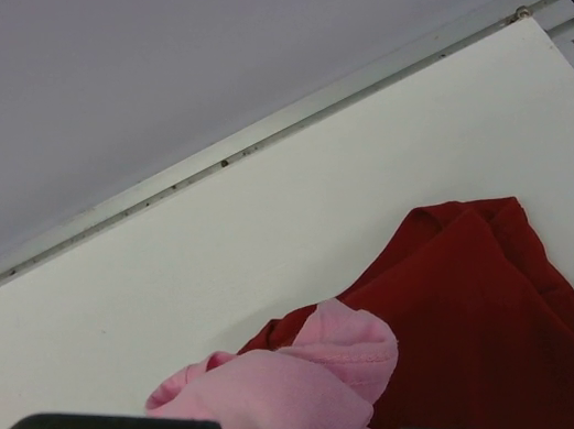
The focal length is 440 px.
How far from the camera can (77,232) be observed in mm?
392

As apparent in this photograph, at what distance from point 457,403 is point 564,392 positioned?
0.065 meters

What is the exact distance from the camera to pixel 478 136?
0.966 feet

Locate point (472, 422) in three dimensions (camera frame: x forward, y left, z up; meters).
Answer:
(0.268, -0.119, -0.134)

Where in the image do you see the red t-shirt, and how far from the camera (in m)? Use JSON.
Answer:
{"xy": [485, 303], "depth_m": 0.281}

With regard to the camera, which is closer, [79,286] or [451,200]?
[451,200]

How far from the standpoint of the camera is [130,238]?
14.44 inches

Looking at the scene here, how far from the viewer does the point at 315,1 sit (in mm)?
348

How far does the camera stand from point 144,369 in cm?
34.6

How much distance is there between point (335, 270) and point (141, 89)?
0.228 m

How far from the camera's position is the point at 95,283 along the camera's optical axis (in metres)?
0.372

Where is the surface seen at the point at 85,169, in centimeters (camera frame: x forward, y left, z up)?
(39.8, 18.1, 4.0)

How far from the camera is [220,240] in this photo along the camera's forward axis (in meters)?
0.340

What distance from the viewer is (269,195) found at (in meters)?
0.332

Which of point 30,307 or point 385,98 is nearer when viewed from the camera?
point 385,98

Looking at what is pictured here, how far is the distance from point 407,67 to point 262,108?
12.7cm

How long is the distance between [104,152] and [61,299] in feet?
0.441
